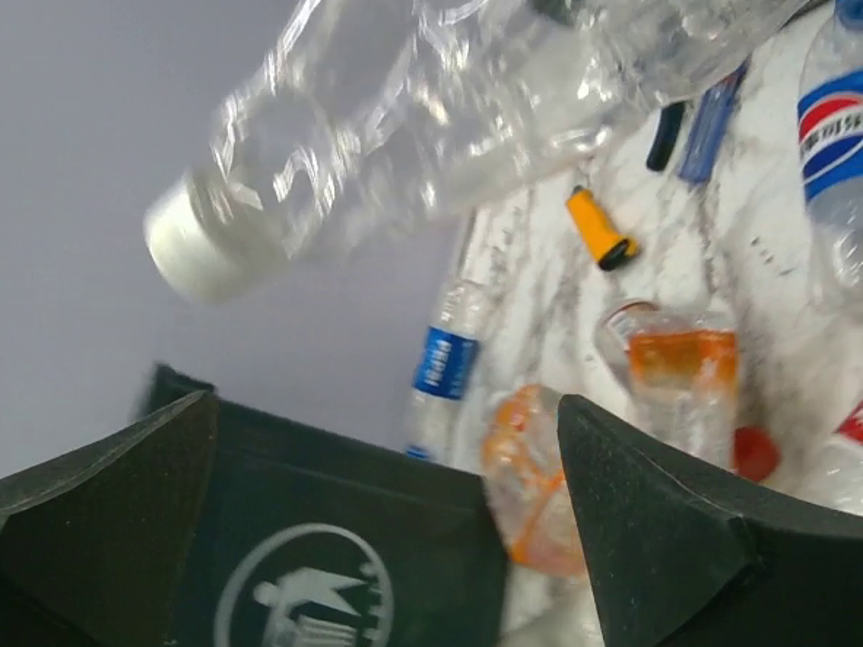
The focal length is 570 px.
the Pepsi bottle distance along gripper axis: 23.7 centimeters
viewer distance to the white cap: 14.1 centimeters
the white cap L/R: left
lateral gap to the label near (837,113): right by 24.5 centimeters
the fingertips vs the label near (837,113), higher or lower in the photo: lower
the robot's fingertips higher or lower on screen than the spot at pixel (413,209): lower
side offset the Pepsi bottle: right by 25.1 centimeters
